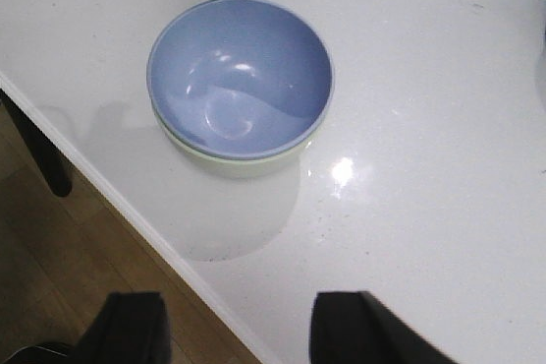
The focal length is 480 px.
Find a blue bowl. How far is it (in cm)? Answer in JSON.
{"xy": [239, 71], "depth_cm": 40.7}
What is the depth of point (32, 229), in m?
1.18
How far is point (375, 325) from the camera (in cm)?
9.6
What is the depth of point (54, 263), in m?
1.14
